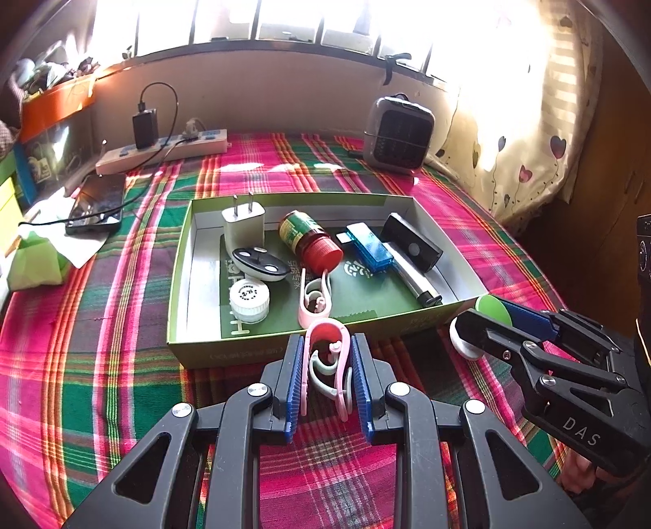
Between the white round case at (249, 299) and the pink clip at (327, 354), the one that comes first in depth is the pink clip.
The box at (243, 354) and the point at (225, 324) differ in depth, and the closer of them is the box at (243, 354).
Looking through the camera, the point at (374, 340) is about 17 cm away.
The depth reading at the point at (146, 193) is 26 cm.
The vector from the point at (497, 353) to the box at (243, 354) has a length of 14 cm.
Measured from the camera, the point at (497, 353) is 10 cm away.
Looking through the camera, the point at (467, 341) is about 12 cm away.
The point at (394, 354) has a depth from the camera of 17 cm.
